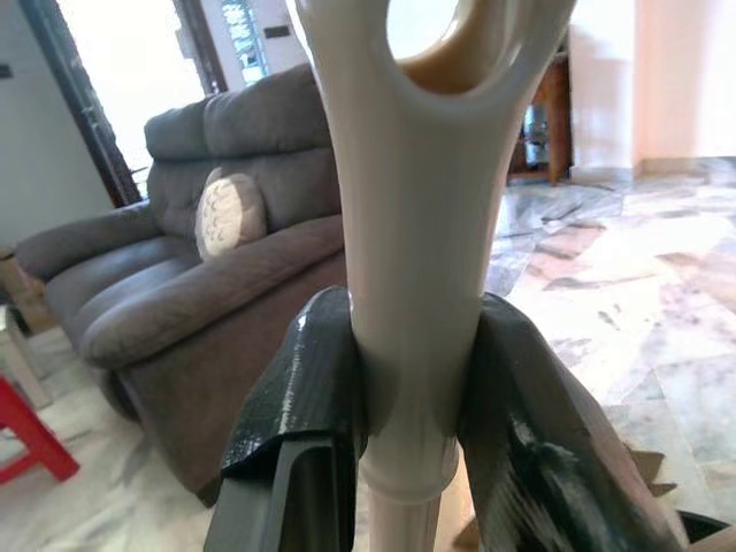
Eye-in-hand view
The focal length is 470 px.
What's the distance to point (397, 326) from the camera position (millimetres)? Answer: Estimated at 69 mm.
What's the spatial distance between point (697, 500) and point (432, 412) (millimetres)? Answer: Just about 1053 mm.
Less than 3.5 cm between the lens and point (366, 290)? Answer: no
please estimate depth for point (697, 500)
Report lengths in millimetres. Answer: Approximately 860 mm.
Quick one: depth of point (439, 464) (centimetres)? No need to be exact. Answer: Estimated at 9 cm.
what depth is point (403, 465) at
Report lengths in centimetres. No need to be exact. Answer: It's roughly 9 cm from the lens.
